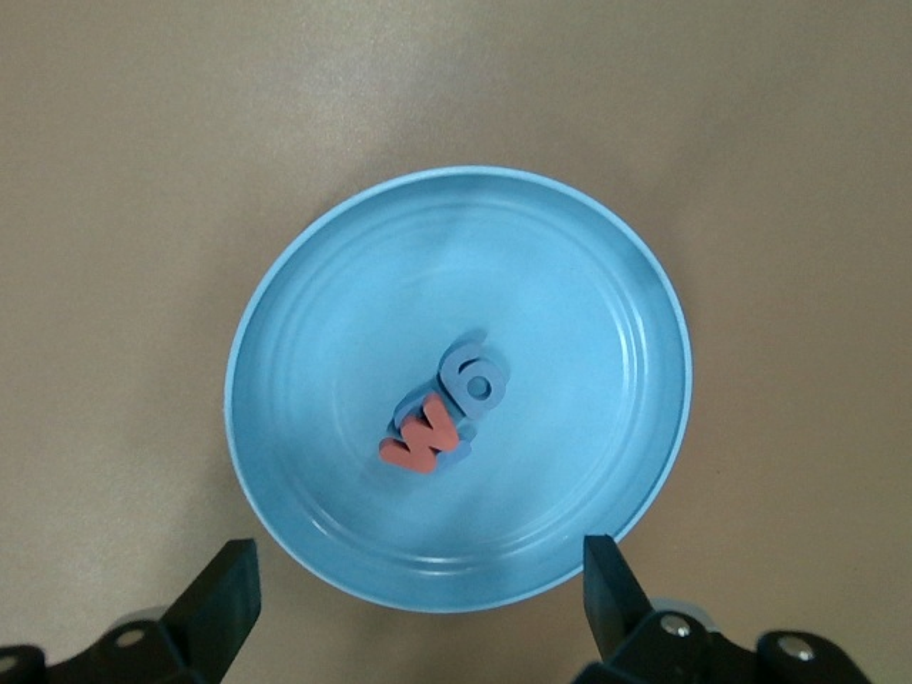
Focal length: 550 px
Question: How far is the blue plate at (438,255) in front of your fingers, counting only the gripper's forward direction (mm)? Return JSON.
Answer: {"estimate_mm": 79}

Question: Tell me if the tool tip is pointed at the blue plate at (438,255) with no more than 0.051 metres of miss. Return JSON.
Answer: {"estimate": false}

